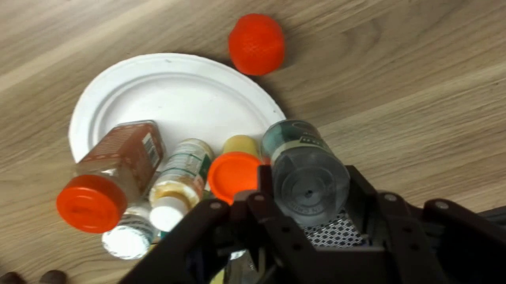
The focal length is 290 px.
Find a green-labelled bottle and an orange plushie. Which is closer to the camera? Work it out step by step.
Green-labelled bottle: at (306, 174), depth ~ 14.6 cm
Orange plushie: at (257, 44), depth ~ 20.5 cm
Depths: 14.6 < 20.5
Closer to the camera: green-labelled bottle
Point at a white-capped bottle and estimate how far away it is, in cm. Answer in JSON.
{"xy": [180, 178], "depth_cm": 23.4}
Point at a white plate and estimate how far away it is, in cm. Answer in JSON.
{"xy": [194, 105], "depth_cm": 27.5}
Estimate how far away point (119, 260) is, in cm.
39.1
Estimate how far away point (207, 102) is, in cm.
27.2
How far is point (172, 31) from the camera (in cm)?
24.4
